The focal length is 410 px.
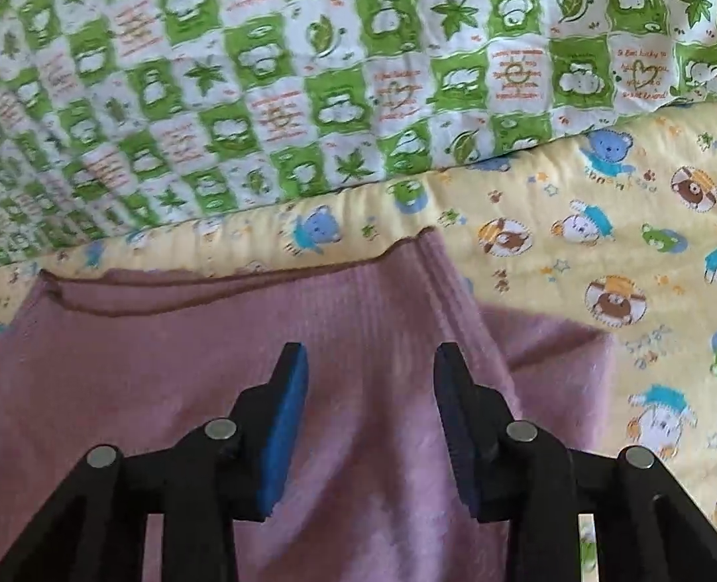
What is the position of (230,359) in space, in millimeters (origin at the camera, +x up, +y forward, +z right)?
(-40, 221, -72)

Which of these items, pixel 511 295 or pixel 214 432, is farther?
pixel 511 295

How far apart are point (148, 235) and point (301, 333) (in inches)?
7.83

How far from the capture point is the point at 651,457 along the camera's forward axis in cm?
6.5

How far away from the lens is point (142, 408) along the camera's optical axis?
23.4cm

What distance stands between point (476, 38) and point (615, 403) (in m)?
0.208

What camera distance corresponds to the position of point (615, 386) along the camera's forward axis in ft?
0.513

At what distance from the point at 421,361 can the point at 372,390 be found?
1.03 inches

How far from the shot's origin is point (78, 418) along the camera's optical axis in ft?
0.804

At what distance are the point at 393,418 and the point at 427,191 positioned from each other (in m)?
0.152

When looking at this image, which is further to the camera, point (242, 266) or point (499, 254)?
point (242, 266)

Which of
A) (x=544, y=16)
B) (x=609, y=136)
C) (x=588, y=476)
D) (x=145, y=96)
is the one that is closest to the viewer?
(x=588, y=476)

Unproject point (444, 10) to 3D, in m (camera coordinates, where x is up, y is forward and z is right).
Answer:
(0.156, 0.186, 0.048)

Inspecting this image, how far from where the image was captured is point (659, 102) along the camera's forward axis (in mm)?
172

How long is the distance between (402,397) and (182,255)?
0.732ft

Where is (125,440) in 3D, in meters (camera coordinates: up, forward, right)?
(-0.101, 0.223, -0.151)

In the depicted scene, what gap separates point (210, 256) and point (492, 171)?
213 millimetres

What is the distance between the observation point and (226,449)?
0.076m

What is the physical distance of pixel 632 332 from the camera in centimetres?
16.5

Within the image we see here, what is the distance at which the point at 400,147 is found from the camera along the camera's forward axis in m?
0.256

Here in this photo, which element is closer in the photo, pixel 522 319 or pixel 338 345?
pixel 522 319

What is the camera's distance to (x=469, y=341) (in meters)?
0.172

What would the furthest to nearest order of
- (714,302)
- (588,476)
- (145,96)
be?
(145,96) → (714,302) → (588,476)
